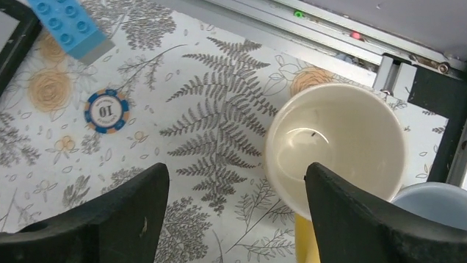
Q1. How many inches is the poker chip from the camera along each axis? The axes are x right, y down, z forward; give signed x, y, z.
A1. (-4.6, -0.8, 11.1)

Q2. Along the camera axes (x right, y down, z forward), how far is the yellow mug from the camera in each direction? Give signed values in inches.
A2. (2.9, 0.1, 9.6)

